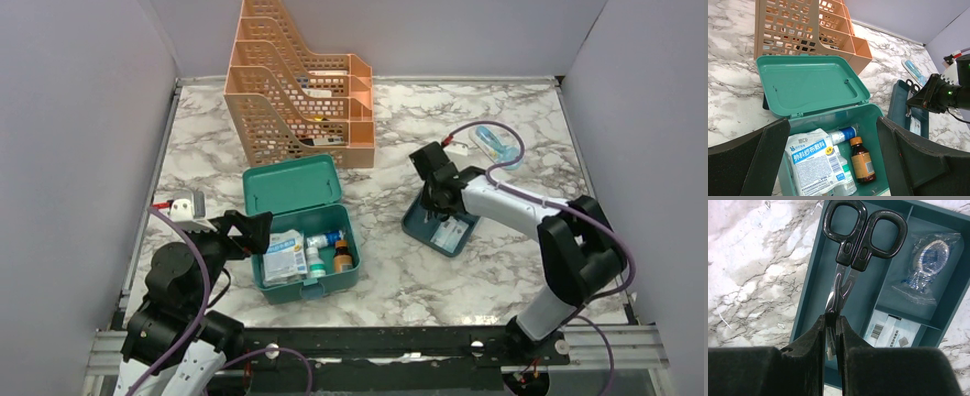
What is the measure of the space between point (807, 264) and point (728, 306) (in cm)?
12.2

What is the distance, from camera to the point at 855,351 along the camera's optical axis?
0.111 ft

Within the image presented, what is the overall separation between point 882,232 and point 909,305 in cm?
8.9

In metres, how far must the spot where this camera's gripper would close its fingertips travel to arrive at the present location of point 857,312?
0.06

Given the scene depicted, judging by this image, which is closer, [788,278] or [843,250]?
[843,250]

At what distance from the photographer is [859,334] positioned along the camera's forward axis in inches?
7.99

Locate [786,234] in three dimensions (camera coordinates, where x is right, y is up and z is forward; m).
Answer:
(-0.061, 0.074, 0.183)

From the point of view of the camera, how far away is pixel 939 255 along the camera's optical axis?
16.1 centimetres

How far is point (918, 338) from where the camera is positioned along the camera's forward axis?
196 millimetres

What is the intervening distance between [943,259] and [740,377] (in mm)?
188

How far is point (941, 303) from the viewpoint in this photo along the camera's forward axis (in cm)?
18.1

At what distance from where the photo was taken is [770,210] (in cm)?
17.9

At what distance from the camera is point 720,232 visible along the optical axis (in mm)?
189

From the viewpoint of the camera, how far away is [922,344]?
0.636 ft

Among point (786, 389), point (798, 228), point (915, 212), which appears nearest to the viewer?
point (786, 389)

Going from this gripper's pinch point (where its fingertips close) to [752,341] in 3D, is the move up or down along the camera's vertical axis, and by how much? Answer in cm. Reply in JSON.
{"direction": "down", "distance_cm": 4.0}

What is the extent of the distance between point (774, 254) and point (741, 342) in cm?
13.1

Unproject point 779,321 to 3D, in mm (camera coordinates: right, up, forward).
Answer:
(-78, -30, 209)

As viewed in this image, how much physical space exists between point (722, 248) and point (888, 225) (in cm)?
19.6

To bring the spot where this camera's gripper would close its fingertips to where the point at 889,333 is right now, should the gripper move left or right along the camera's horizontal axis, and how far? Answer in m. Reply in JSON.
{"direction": "right", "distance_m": 0.068}

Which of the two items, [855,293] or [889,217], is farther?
[855,293]

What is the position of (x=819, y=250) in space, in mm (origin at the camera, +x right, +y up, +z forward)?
(-21, 51, 170)

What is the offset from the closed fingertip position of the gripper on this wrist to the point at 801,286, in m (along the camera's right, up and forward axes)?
(-0.040, 0.033, 0.046)

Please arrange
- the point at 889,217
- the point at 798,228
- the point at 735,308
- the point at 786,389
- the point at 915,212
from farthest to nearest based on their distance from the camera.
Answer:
the point at 735,308
the point at 798,228
the point at 915,212
the point at 889,217
the point at 786,389

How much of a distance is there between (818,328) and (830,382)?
13.1 cm

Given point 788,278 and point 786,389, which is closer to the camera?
point 786,389

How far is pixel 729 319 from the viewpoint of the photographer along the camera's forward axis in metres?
0.21
